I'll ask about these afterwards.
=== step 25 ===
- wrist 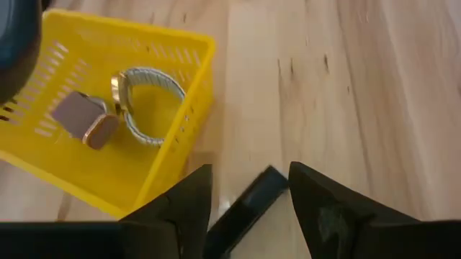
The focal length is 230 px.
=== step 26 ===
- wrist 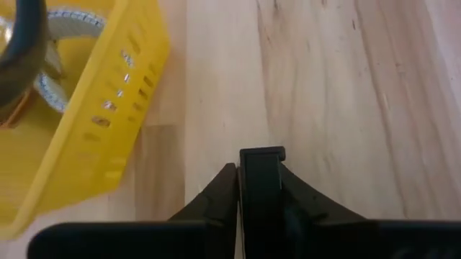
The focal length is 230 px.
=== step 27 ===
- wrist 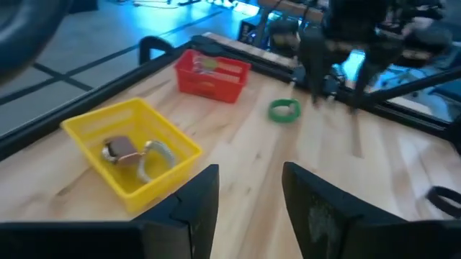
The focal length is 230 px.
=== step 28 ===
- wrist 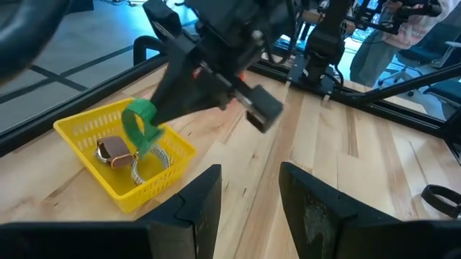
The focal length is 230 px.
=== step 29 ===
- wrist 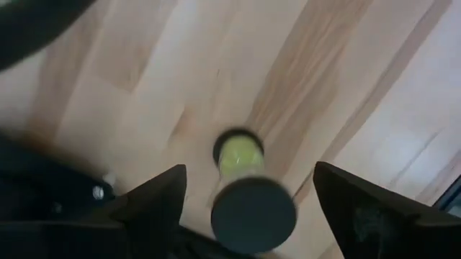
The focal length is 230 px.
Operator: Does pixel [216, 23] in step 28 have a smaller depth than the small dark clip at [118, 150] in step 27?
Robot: Yes.
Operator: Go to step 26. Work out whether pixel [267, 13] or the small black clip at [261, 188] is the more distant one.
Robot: pixel [267, 13]
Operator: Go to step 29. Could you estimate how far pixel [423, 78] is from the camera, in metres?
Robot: 0.212
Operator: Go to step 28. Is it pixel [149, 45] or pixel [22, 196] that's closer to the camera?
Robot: pixel [22, 196]
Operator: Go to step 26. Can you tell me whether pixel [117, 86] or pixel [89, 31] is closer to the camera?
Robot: pixel [117, 86]
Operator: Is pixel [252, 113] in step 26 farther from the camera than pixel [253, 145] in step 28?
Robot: No.
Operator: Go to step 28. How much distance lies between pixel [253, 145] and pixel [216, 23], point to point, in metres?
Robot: 0.270
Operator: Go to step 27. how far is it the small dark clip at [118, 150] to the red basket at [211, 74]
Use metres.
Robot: 0.271
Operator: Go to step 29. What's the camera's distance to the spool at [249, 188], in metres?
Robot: 0.120
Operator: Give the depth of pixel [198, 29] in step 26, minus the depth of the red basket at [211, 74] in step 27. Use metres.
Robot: -0.349
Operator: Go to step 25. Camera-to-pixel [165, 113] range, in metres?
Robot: 0.194
